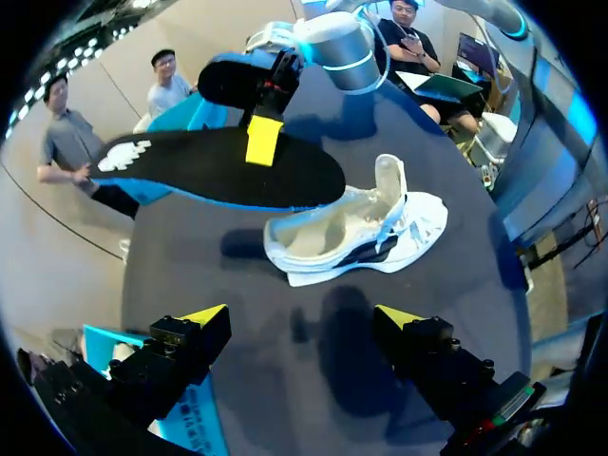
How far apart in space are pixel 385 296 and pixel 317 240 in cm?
13.7

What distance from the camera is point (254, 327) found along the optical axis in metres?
0.297

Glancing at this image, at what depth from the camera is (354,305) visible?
285 mm

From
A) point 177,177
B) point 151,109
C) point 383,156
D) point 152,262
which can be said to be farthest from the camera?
point 151,109

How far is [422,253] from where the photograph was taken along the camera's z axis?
0.896 feet

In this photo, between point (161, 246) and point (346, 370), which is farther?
point (161, 246)

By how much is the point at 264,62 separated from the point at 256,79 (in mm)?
22

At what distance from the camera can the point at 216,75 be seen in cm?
15.1

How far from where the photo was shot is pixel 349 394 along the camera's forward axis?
0.223 m

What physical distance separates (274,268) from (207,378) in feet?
0.804

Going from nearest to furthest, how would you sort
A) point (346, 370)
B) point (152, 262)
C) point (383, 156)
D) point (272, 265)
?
point (383, 156) < point (346, 370) < point (272, 265) < point (152, 262)

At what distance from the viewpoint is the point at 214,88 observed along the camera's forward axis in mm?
165

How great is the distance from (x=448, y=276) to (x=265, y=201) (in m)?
0.315

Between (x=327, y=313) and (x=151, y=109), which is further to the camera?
(x=151, y=109)

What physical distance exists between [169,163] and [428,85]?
118.4cm

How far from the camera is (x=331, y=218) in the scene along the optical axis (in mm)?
293

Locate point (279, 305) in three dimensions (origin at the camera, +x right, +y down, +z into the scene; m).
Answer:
(-0.036, 0.117, 0.307)

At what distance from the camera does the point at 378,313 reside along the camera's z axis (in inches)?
4.01

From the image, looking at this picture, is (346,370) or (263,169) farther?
(346,370)

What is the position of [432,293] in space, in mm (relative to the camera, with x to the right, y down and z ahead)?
(209, 97, 263)

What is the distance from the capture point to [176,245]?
406 mm

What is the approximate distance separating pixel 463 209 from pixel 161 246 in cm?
68.9

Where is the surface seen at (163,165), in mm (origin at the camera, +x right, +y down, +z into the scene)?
(-101, -49, 116)
